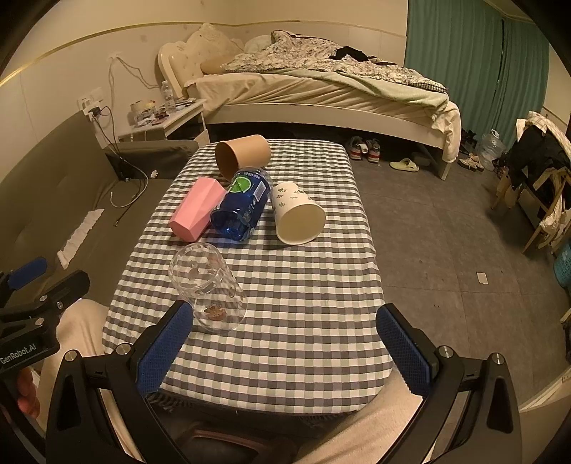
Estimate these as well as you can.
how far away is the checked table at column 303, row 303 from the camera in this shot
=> Around 26.4 centimetres.
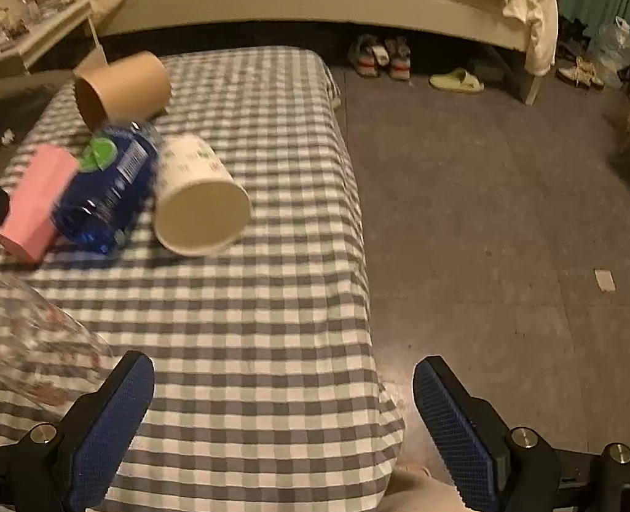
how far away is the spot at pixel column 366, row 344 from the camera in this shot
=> Around 25.4 centimetres.
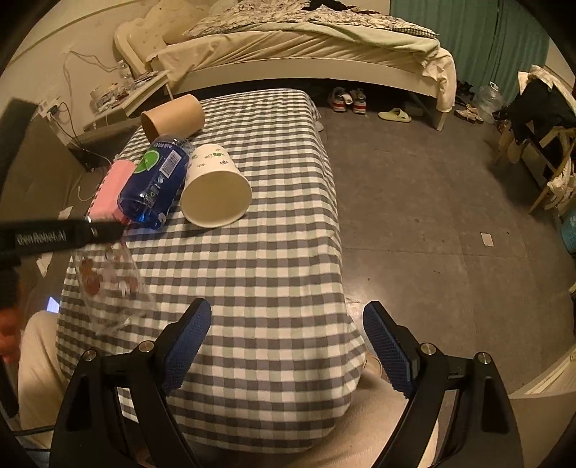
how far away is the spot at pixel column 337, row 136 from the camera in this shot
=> Around 111.0 centimetres.
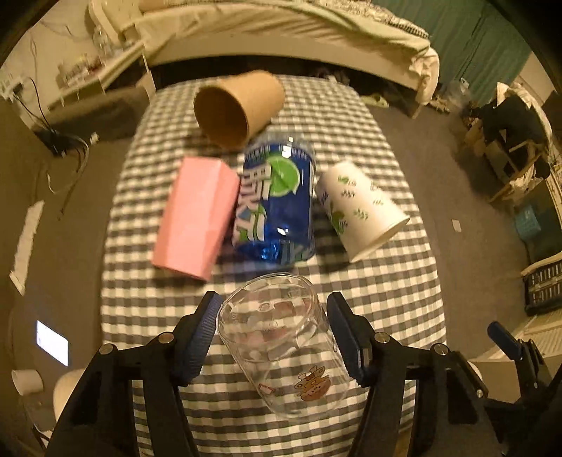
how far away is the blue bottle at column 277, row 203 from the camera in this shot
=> Around 15.4 centimetres.
